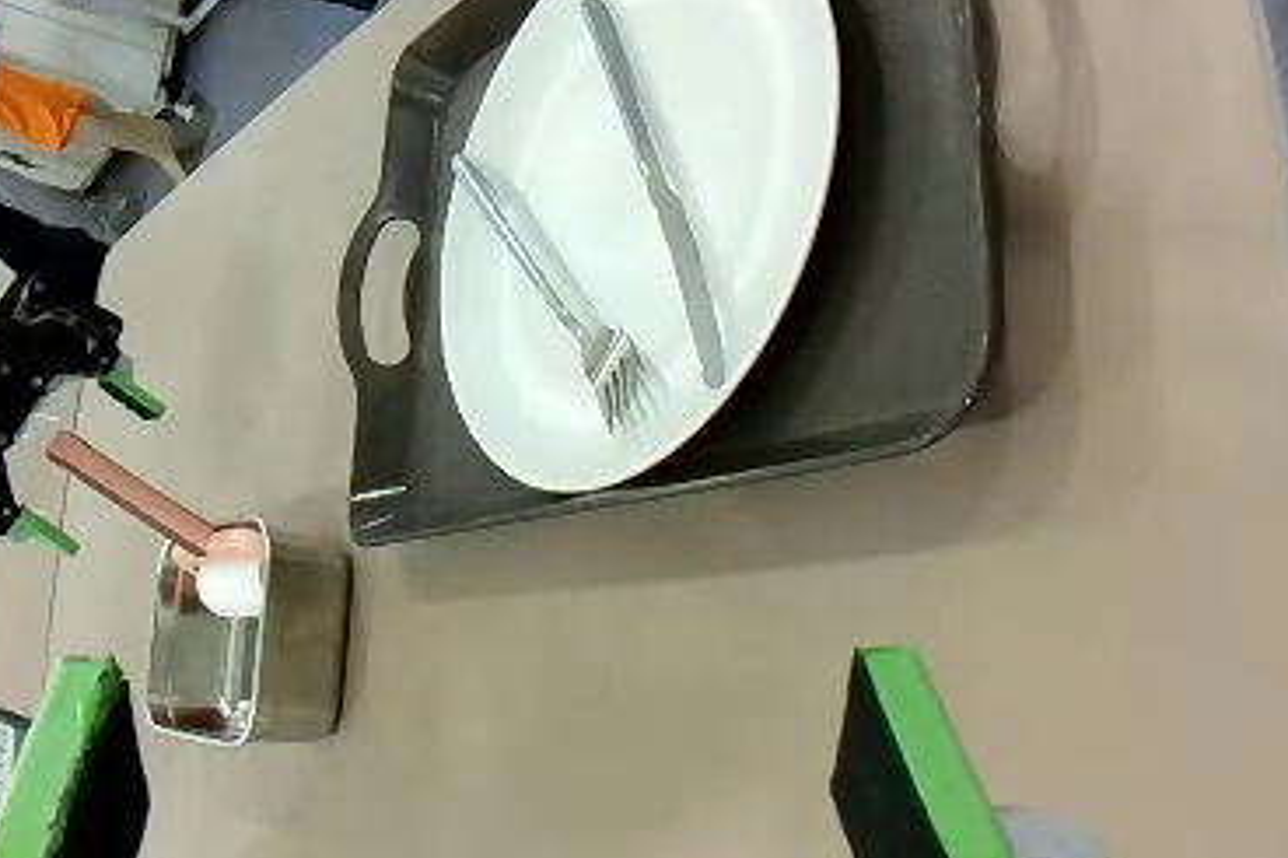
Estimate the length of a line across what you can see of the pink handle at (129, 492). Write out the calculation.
Physical size ≈ 10.6 cm
Endpoints: (51, 442), (207, 542)
Apparent size = √((207 - 51)² + (542 - 442)²) = 185 px
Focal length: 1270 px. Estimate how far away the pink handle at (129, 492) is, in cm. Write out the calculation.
Depth = focal length × physical size / apparent size = 1270 × 10.6 / 185 = 72.8 cm
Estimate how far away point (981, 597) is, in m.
0.357
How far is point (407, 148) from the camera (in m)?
0.695
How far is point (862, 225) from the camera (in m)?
0.425
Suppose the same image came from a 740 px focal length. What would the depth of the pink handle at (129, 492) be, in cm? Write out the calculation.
Depth = focal length × physical size / apparent size = 740 × 10.6 / 185 = 42.4 cm
